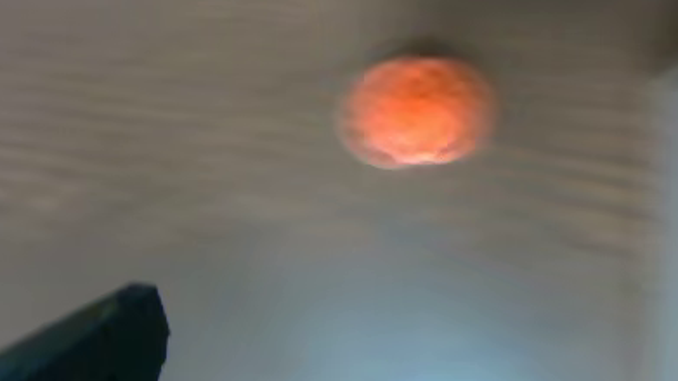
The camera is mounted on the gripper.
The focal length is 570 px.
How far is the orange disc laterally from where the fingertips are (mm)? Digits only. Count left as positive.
3
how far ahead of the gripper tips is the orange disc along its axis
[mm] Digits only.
174
